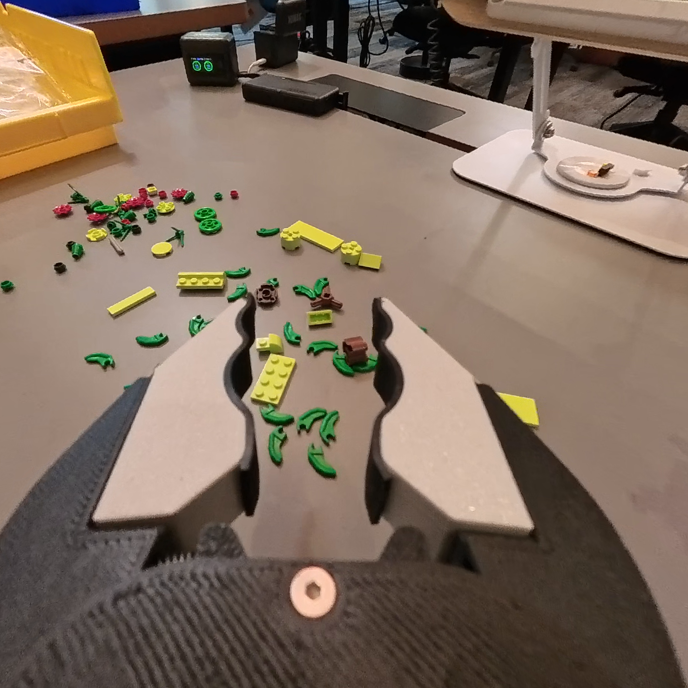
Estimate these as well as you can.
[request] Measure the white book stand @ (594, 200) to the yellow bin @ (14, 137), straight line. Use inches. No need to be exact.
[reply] 22
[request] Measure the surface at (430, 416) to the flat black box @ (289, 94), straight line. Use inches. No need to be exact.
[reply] 21
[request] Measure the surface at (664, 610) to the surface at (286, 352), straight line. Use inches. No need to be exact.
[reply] 8
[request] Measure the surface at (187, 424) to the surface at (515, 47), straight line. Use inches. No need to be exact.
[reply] 87
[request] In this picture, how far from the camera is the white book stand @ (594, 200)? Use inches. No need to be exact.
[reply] 14
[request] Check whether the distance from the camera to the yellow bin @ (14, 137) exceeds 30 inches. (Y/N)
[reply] N
